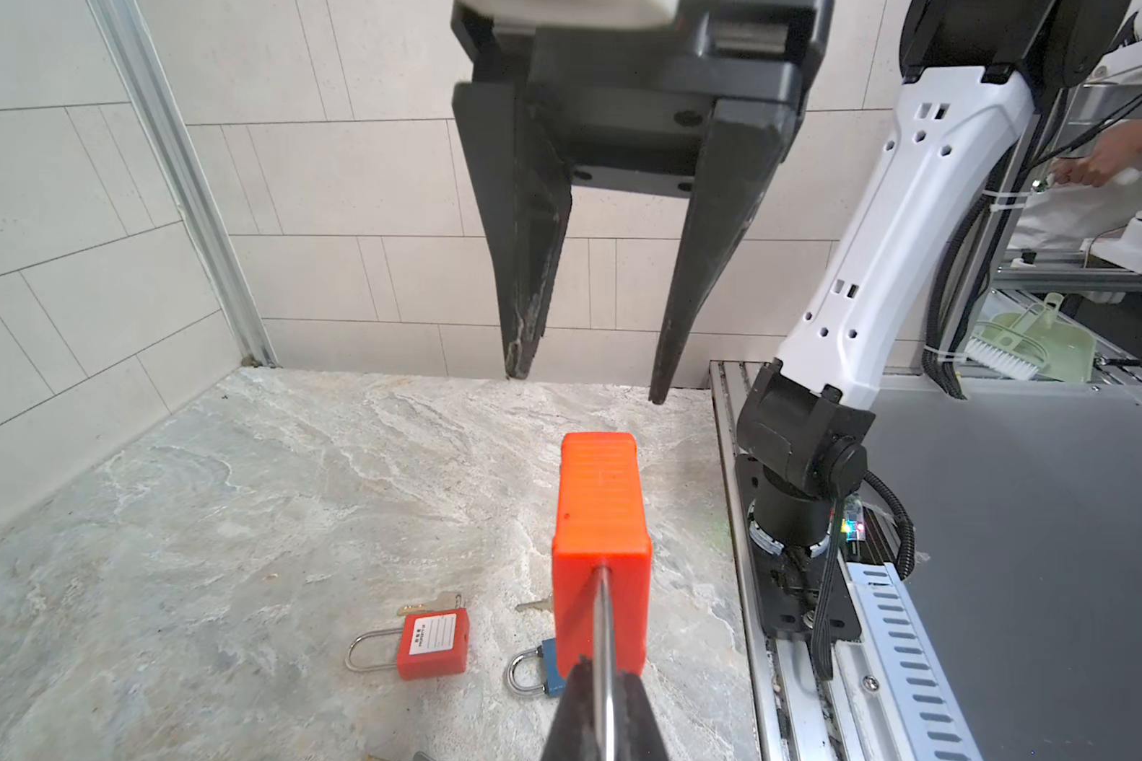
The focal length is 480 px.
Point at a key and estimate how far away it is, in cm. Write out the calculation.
Location: (450, 600)
Endpoints: (400, 607), (462, 598)
Apparent size = √((462 - 400)² + (607 - 598)²) = 63 px
True size ≈ 5.1 cm
Depth = focal length · true size / apparent size = 480 · 5.1 / 63 = 38.9 cm
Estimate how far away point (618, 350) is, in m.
0.731
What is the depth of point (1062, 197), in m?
0.958
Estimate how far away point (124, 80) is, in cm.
59.6
